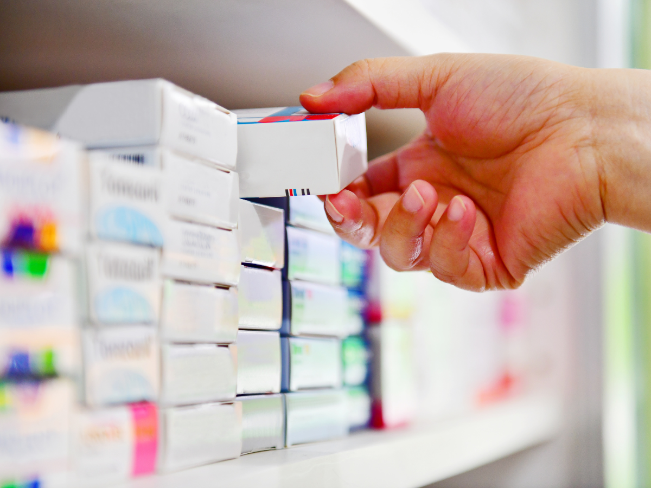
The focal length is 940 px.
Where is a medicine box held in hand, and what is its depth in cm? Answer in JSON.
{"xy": [299, 151], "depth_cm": 48.5}
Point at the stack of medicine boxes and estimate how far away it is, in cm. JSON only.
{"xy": [260, 326], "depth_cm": 50.8}
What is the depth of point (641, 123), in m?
0.532
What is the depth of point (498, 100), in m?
0.559
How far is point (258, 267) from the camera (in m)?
0.514
